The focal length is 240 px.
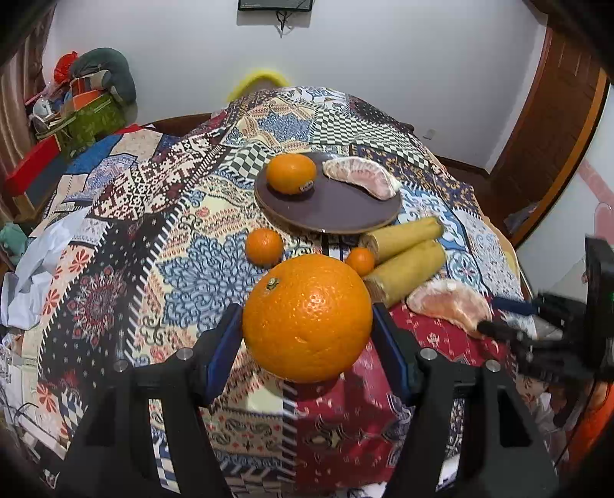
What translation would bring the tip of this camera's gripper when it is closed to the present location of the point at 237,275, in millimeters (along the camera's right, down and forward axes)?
(-65, -8, 82)

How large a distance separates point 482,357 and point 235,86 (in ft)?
5.23

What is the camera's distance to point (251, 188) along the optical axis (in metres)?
0.30

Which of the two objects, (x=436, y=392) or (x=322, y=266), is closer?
(x=436, y=392)

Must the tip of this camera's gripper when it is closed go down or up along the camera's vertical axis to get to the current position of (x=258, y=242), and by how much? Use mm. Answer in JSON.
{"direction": "up", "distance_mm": 39}

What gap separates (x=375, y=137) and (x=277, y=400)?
1.739 ft

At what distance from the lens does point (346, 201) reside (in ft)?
1.00

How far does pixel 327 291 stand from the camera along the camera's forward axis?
0.10 metres

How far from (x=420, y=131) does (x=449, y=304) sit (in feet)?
5.88

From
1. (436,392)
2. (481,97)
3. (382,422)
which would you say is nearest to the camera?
(436,392)

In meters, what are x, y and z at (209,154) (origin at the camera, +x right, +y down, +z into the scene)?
(-0.157, -0.148, 0.333)

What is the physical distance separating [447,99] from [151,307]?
1978mm

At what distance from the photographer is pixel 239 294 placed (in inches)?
7.86

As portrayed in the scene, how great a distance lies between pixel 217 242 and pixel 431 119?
1.85 m

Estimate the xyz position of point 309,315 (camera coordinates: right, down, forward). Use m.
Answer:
(0.001, 0.027, 0.089)

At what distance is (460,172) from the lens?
1.77 metres

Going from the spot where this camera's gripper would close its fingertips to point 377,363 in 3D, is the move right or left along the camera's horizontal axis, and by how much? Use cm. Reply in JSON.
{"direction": "right", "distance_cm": 5.5}

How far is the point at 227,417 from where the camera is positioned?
124 mm

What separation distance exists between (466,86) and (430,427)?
2033mm

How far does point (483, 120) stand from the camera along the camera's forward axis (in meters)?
1.38

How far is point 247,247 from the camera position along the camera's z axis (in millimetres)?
215

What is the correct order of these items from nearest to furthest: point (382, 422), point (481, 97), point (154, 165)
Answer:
point (382, 422), point (154, 165), point (481, 97)

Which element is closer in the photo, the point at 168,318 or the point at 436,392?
the point at 436,392

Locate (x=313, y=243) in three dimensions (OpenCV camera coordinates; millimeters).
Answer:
(6, -4, 255)

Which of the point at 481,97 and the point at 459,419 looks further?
the point at 481,97

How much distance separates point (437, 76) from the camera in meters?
1.13

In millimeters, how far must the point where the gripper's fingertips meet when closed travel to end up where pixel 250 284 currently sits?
94
